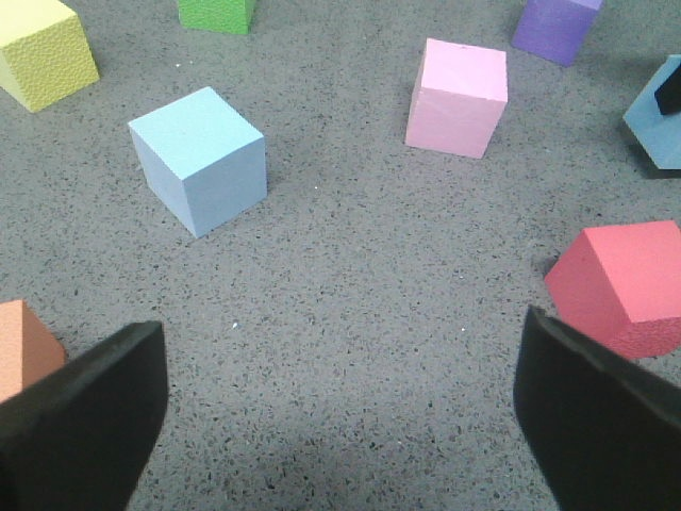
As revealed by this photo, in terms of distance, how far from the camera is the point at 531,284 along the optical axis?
353 mm

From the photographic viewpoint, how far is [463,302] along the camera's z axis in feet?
1.12

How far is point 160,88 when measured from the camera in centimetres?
43.3

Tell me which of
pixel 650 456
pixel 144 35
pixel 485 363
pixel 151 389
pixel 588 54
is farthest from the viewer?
pixel 588 54

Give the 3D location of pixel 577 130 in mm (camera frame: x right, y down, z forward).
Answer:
(201, -87, 449)

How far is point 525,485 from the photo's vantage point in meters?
0.28

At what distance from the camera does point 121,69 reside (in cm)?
44.3

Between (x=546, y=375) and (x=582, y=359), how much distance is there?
0.036ft

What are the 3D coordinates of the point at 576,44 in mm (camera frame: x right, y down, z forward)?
(214, -171, 480)

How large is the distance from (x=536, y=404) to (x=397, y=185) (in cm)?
30.7

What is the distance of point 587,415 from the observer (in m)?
0.08

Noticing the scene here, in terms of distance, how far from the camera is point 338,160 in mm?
404

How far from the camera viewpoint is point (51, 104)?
411 mm

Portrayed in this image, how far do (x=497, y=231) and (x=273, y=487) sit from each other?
225mm

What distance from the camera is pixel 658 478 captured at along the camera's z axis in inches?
2.65

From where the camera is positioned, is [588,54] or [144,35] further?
[588,54]

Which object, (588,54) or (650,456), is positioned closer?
(650,456)

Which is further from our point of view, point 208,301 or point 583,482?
point 208,301

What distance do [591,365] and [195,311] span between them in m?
0.27

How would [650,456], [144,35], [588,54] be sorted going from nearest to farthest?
[650,456], [144,35], [588,54]

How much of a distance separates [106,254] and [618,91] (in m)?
0.46

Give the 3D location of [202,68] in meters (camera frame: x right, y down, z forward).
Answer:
(-0.120, -0.141, 0.453)

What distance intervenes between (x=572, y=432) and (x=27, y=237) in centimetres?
35.2
